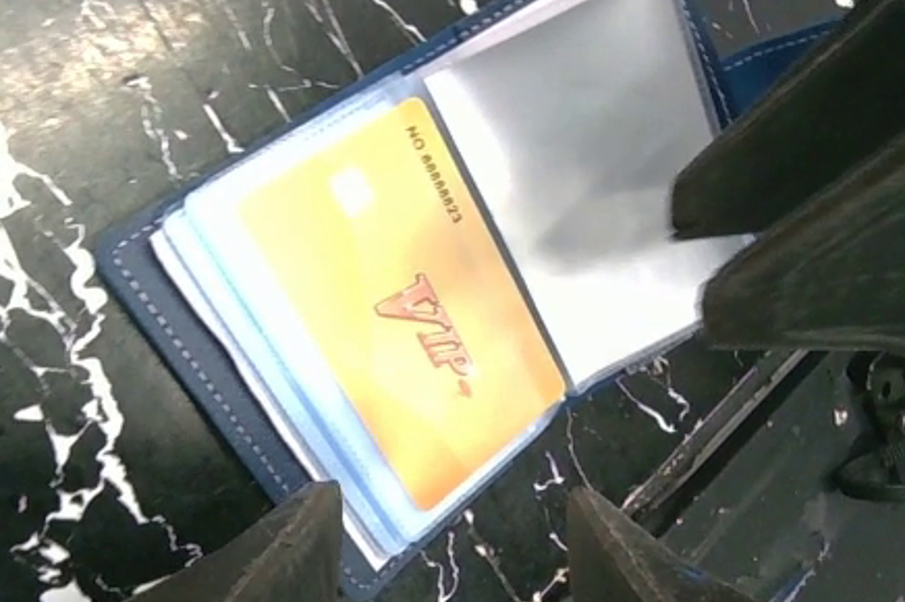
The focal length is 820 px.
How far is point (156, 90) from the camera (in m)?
0.171
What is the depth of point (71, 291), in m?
0.166
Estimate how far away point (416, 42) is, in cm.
20.2
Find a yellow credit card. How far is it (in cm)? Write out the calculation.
Location: (374, 235)
Endpoints: (326, 149), (505, 446)
Size in the image = sqrt((505 - 326)**2 + (446 - 149)**2) = 347 px
True size ~ 8.5 cm
Distance from the camera = focal length * true size / size in the image = 820 * 8.5 / 347 = 20.1 cm
